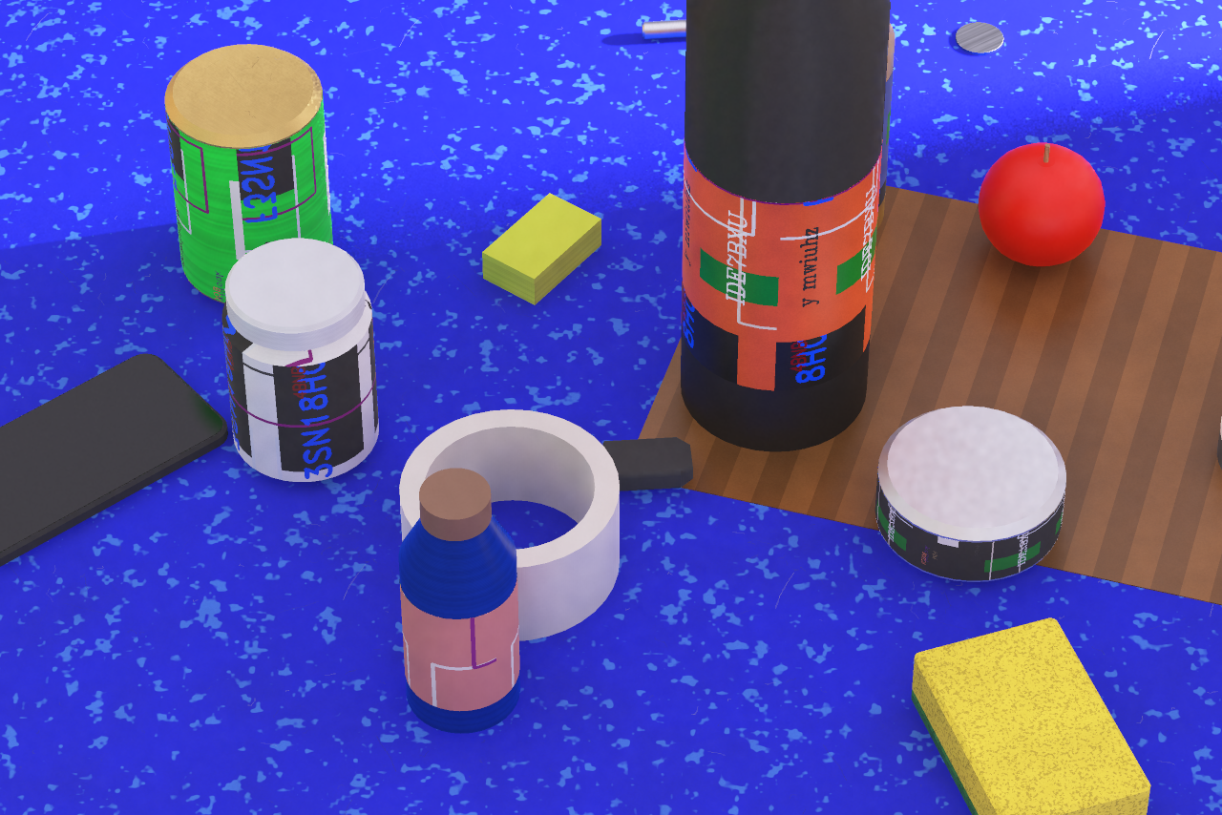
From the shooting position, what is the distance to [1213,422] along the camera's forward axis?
185.0 centimetres

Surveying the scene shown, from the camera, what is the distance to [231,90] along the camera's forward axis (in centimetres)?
185.2

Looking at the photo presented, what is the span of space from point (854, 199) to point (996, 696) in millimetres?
228

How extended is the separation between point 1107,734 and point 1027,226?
31.0 centimetres

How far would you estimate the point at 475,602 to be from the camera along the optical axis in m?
1.66

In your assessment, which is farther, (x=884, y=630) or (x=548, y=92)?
(x=548, y=92)

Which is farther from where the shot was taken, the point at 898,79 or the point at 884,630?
the point at 898,79

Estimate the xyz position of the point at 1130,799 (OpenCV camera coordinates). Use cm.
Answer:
(21.8, 16.4, 165.7)

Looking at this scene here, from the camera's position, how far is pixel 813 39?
167.0 centimetres

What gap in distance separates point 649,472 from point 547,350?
0.347 ft

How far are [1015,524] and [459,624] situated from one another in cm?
26.3

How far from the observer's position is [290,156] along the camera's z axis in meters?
1.84

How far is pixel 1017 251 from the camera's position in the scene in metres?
1.90

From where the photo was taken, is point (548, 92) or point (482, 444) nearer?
point (482, 444)

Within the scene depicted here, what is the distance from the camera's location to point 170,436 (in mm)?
1833

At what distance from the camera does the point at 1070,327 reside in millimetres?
1895

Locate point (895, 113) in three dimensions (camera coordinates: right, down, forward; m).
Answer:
(0.144, -0.150, 2.008)
